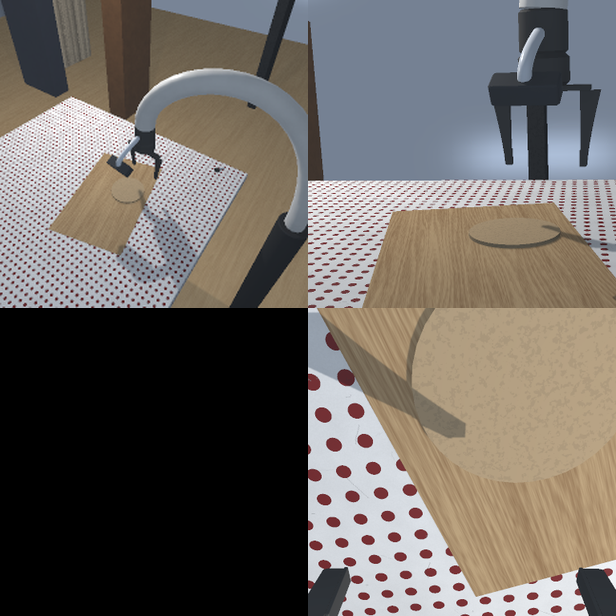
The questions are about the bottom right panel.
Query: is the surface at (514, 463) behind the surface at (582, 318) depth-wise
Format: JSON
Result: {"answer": true}
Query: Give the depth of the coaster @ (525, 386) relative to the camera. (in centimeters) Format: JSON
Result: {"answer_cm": 15.1}
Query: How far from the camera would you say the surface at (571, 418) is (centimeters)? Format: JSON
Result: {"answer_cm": 15.9}
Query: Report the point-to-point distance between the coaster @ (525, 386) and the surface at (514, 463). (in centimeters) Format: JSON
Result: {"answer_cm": 4.0}
